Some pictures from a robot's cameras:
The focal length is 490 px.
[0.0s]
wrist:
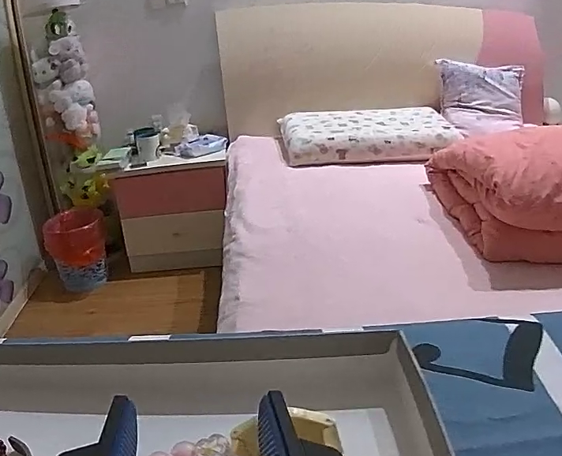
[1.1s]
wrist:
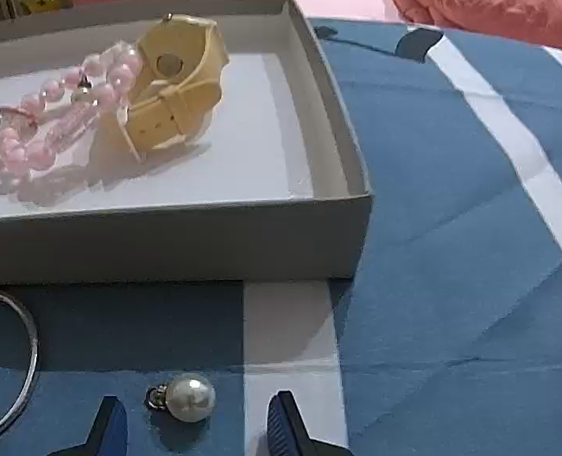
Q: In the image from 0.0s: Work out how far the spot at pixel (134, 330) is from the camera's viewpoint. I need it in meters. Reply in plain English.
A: 1.61 meters or so.
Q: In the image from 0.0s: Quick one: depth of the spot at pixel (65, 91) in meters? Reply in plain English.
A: Roughly 1.81 meters.
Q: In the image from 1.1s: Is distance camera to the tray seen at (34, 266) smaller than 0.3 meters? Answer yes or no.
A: Yes.
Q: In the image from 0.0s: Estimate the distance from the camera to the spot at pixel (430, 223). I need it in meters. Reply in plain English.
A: Around 1.23 meters.
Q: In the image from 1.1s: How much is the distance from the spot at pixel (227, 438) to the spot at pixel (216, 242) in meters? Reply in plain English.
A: That's roughly 0.06 meters.
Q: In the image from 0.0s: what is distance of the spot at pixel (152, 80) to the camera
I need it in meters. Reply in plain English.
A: I'd say 2.02 meters.
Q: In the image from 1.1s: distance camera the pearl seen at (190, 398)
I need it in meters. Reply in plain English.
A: Maybe 0.12 meters.
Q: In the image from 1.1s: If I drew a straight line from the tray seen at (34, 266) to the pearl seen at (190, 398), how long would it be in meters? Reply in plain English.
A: I get 0.07 meters.
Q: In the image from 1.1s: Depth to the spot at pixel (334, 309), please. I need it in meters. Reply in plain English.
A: 0.15 meters.
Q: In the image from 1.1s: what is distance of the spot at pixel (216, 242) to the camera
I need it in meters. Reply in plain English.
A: Looks like 0.14 meters.
